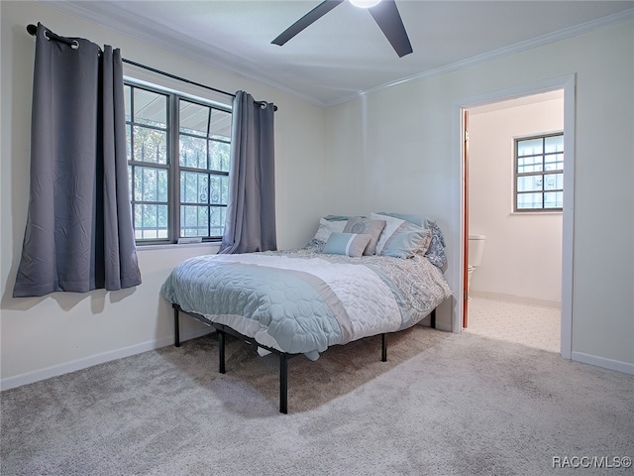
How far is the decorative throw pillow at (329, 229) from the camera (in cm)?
353.9
